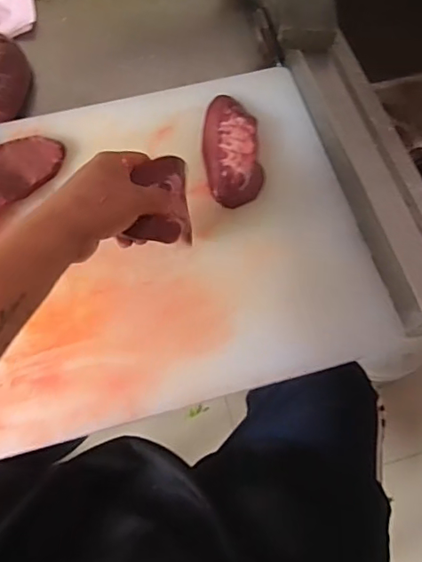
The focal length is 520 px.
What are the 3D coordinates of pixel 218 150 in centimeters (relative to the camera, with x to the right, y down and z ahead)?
(1.0, -16.3, 62.0)

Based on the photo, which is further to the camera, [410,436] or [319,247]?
[410,436]

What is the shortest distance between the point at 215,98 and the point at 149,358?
343 mm

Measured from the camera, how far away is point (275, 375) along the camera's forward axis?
565mm

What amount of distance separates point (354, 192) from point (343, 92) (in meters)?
0.133

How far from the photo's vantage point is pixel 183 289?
0.579 m

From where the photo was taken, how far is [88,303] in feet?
1.876

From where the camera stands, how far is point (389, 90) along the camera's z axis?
97.1 cm

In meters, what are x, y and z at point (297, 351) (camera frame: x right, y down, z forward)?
(0.091, 0.069, 0.572)

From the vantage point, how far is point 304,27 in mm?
616

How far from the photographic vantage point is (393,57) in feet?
3.765

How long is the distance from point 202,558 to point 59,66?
65.6 cm

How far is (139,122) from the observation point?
0.654 m

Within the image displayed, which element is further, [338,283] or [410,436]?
[410,436]

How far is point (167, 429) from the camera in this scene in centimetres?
128.1

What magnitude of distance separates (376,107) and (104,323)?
1.342ft

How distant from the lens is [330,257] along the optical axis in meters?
0.592

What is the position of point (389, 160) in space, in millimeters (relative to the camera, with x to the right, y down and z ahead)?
(206, -142, 588)

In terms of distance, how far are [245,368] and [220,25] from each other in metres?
0.535

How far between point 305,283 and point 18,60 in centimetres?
47.7
